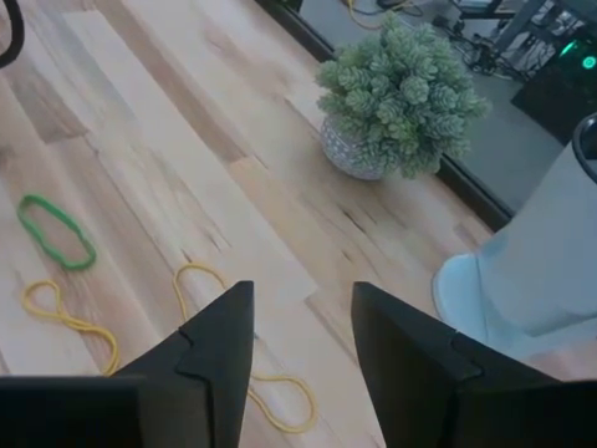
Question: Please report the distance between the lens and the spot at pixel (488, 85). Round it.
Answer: 257 centimetres.

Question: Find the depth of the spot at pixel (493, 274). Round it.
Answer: 35 centimetres.

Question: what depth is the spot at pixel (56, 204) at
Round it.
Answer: 31 centimetres.

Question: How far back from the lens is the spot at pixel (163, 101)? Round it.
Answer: 41 centimetres.

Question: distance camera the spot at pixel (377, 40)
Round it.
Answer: 36 centimetres.

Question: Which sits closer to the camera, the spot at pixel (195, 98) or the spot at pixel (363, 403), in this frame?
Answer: The spot at pixel (363, 403).

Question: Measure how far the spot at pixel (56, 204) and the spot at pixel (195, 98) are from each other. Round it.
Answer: 19 centimetres.

